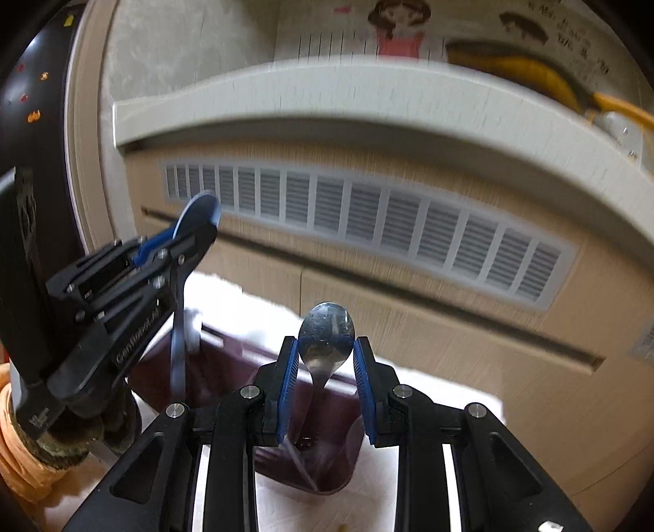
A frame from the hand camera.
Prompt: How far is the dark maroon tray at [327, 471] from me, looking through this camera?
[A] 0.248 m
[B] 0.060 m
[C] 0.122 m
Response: C

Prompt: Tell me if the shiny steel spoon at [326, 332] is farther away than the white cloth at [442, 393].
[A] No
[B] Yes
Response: A

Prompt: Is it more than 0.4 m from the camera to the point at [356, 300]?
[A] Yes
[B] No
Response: B

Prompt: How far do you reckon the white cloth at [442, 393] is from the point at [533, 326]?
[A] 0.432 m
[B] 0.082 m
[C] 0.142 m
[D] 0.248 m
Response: C

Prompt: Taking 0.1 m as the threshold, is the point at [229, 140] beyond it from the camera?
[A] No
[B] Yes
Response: B

